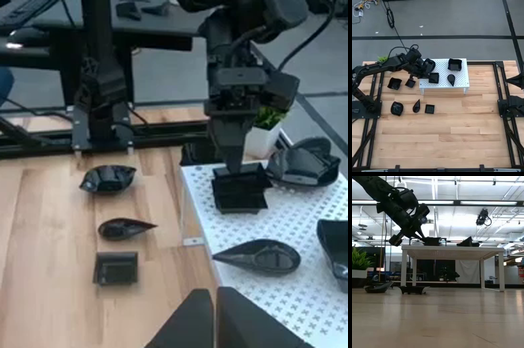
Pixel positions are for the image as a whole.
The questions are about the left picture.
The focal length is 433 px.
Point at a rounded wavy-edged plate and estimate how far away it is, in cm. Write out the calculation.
Pixel: (300, 159)
Endpoints: (268, 162), (339, 162)
Size in pixels = 339 − 268 = 71 px
True size ≈ 9.4 cm
Depth = focal length × true size ÷ size in pixels = 433 × 9.4 ÷ 71 = 57.3 cm
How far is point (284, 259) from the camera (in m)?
0.444
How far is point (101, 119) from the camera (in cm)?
85.2
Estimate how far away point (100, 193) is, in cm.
78.1
